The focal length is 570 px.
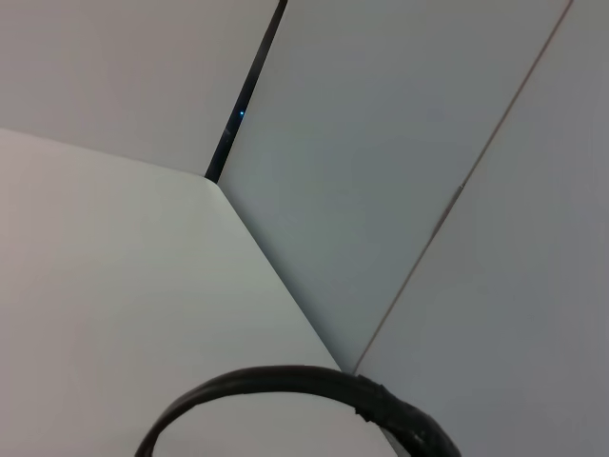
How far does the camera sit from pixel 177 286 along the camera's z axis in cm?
53.6

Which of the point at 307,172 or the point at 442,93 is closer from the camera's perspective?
the point at 442,93

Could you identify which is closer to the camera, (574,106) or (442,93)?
(574,106)

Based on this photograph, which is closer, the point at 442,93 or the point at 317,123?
the point at 442,93

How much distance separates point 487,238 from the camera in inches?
17.19

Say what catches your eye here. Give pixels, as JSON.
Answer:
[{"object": "handle", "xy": [285, 387]}]

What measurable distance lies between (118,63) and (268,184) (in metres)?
0.22

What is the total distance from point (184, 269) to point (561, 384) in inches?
13.76

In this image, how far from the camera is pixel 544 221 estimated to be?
15.77 inches

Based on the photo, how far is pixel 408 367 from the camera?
1.589ft

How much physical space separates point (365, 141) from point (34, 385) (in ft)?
1.17

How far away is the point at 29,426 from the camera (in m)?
0.34

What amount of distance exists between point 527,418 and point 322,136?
0.36m

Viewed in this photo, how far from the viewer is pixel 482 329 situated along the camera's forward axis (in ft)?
1.41

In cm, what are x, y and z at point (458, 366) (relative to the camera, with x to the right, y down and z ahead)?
(11.3, 10.4, 44.4)

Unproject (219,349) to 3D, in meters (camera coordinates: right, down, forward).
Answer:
(-0.076, 0.100, 0.481)

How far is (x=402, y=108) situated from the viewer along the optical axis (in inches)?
20.93

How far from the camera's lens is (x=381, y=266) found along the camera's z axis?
52.6 centimetres
